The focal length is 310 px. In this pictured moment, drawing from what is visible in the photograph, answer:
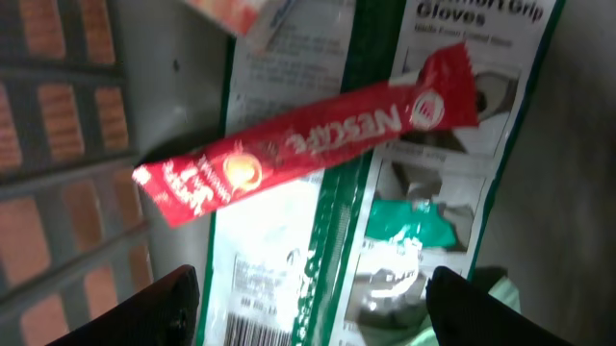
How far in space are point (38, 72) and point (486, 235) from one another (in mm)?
194

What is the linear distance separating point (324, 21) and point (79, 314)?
152 millimetres

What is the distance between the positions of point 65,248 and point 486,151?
0.568ft

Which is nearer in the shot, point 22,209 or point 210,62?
point 22,209

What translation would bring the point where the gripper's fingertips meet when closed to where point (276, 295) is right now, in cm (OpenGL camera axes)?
(-1.7, -3.1, -6.9)

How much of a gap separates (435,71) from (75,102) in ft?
0.459

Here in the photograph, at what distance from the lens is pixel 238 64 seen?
144 mm

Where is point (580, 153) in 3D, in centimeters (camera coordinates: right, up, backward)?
(12.2, 0.9, -14.0)

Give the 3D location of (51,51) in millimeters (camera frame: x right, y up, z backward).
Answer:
(-89, 42, -106)

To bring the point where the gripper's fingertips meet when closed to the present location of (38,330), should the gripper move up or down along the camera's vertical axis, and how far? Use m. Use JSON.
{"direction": "down", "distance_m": 0.018}

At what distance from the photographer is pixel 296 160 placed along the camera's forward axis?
0.441 ft

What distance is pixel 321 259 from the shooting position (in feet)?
0.510

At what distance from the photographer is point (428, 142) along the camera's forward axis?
0.137 meters

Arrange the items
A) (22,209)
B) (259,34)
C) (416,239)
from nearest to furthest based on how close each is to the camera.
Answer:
(22,209), (259,34), (416,239)

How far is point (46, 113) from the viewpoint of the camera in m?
0.105

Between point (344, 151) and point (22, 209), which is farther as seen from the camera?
point (344, 151)

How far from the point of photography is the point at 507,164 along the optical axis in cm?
14.3

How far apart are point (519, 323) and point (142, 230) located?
0.150 metres

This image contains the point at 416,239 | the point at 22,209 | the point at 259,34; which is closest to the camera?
the point at 22,209

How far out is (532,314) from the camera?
0.521ft

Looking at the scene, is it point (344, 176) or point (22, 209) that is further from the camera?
point (344, 176)

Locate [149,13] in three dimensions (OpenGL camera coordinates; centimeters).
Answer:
(-7.4, 7.3, -14.3)

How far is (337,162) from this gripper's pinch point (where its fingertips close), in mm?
58

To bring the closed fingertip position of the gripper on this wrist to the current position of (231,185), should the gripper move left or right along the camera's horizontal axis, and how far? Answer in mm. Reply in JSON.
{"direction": "left", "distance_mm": 34}

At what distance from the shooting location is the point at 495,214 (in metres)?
0.150

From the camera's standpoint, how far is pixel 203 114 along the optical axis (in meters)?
0.150
